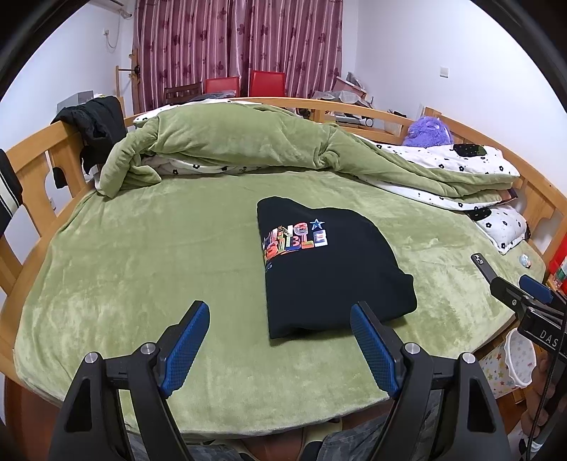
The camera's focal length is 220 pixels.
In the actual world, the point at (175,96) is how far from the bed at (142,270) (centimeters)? 225.0
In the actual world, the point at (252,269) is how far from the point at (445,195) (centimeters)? 85.3
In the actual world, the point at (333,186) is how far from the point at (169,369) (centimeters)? 75.5
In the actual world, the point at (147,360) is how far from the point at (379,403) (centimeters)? 35.9
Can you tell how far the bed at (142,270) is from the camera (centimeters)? 41.3
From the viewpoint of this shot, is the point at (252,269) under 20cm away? no
